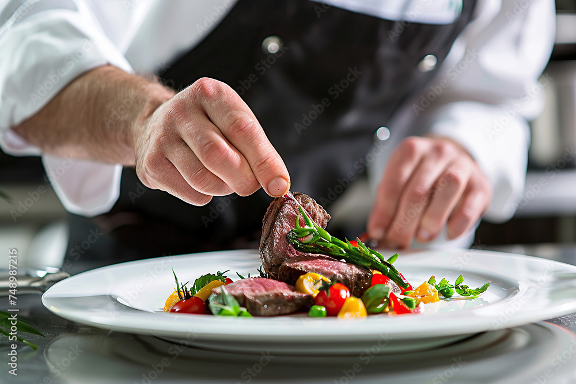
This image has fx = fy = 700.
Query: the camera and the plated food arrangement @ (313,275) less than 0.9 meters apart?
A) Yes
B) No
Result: A
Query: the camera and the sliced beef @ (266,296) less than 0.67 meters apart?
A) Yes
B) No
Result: A
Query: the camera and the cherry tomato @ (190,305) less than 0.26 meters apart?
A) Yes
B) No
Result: B
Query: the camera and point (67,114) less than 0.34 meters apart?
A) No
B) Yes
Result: A
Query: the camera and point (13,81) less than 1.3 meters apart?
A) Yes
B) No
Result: A
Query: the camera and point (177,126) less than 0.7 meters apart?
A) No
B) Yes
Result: B
